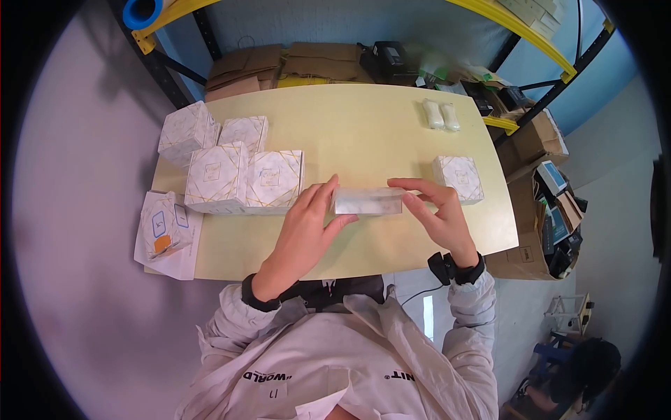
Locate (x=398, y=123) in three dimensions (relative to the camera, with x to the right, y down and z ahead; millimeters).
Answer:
(144, -214, 499)

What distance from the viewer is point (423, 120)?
50.3 cm

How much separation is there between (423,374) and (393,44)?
3.027 ft

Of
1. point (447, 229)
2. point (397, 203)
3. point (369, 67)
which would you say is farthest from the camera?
point (369, 67)

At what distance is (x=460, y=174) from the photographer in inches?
16.85

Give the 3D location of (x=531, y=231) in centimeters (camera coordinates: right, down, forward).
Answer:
(93.0, 11.2, 73.2)

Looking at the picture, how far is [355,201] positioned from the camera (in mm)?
322

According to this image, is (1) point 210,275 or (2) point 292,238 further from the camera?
(1) point 210,275

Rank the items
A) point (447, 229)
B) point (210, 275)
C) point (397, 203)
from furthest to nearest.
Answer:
point (210, 275) > point (397, 203) > point (447, 229)

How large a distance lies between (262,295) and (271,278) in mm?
33

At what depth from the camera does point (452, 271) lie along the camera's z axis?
33.1 centimetres

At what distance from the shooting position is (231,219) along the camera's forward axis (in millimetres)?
416

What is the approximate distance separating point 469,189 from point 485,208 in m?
0.096

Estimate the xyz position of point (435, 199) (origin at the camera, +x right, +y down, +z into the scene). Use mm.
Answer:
(138, -12, 291)

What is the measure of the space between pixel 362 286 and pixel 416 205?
0.388 meters

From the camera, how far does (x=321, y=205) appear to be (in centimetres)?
29.1

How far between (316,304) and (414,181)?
1.367 feet

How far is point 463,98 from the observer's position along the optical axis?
550 mm

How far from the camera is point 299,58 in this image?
70.2 centimetres

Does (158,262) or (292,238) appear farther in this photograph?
(158,262)

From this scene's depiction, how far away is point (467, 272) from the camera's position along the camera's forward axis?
0.976 ft

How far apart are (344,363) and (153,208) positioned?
17.92 inches

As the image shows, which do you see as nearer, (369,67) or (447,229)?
(447,229)
